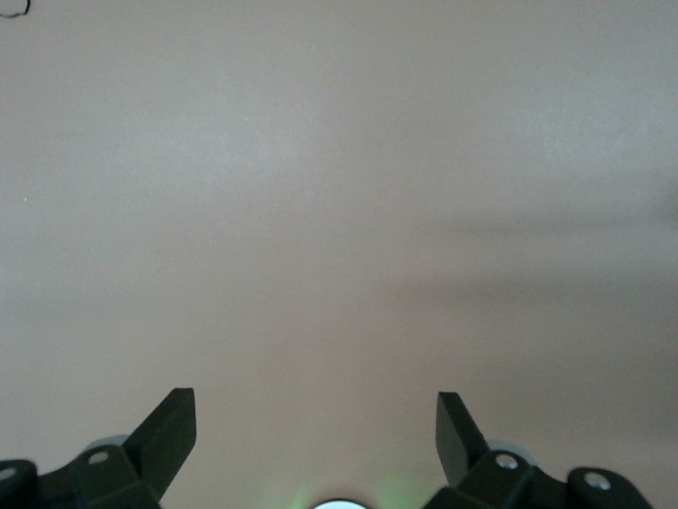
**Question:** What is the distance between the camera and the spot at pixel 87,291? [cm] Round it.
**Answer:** 65

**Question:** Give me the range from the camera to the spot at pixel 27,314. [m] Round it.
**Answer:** 0.67

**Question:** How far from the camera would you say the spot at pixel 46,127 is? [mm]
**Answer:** 606

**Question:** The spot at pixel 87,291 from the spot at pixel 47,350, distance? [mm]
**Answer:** 132

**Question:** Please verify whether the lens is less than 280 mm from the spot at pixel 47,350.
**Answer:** no

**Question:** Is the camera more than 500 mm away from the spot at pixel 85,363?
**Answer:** yes

